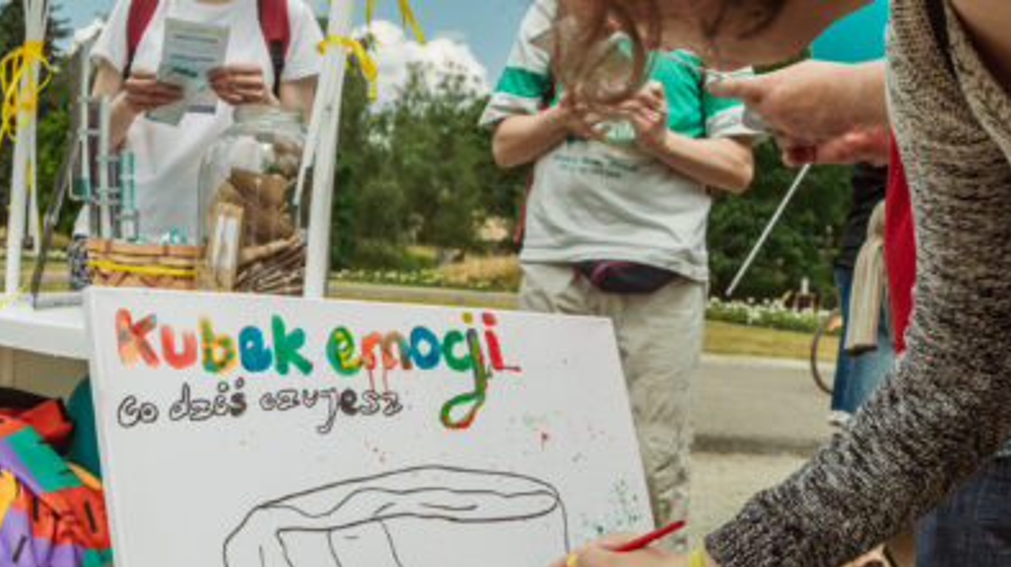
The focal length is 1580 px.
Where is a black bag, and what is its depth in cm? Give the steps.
Pixel: (624, 275)
Edge pixels: (576, 268), (673, 280)
Span in the image = sqrt((673 - 576)^2 + (280 - 268)^2) = 98 px
Actual span: about 17.0 cm
Distance = focal length * actual span / span in the image = 1580 * 17.0 / 98 = 274.1 cm
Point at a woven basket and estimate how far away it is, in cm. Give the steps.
Pixel: (142, 265)
Edge pixels: (88, 260), (196, 270)
Span in the image = sqrt((196 - 88)^2 + (270 - 260)^2) = 108 px
Actual span: about 13.6 cm
Distance = focal length * actual span / span in the image = 1580 * 13.6 / 108 = 199.0 cm
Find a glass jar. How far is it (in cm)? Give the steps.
Pixel: (252, 203)
Edge pixels: (247, 291), (260, 106)
Span in the image = sqrt((260 - 247)^2 + (291 - 106)^2) = 185 px
Actual span: about 23.2 cm
Distance = focal length * actual span / span in the image = 1580 * 23.2 / 185 = 198.1 cm
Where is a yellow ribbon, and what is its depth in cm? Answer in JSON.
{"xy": [16, 93], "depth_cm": 227.9}
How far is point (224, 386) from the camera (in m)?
1.760
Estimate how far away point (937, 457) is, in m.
1.603
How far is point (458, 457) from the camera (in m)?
1.935
